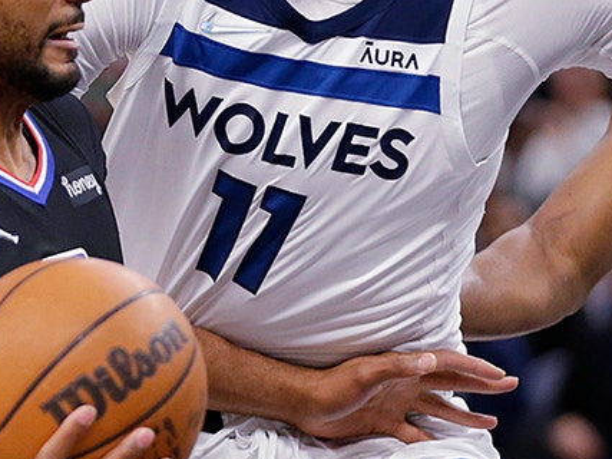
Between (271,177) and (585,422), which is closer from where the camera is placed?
(271,177)

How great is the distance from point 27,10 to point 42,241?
0.42 meters

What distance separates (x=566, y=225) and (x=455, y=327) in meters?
0.87

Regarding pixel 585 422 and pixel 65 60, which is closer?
pixel 65 60

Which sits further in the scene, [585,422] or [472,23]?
[585,422]

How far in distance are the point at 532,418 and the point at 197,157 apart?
8.65 m

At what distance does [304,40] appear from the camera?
29.0ft

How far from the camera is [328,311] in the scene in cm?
891

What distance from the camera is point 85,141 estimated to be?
27.5ft

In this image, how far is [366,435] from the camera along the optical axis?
350 inches

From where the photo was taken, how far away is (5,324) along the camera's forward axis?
6569 mm

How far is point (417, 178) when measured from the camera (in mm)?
8739

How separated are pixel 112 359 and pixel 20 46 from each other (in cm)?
125

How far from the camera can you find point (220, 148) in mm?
8840

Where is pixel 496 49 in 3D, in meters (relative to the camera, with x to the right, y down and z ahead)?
(0.40, -0.37, 8.75)

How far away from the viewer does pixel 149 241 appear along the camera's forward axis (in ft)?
29.8

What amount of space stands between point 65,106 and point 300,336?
0.82 m

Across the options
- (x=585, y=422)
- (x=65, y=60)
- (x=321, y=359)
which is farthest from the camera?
(x=585, y=422)

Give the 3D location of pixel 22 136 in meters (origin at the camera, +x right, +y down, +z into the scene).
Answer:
(-0.54, -0.18, 8.02)

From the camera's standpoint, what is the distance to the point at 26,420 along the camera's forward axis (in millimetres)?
6342

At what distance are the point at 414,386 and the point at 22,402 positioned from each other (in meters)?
2.53

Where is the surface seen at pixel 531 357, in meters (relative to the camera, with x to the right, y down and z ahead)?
(0.99, 0.56, 18.46)

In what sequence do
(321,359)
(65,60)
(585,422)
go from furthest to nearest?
(585,422) > (321,359) > (65,60)
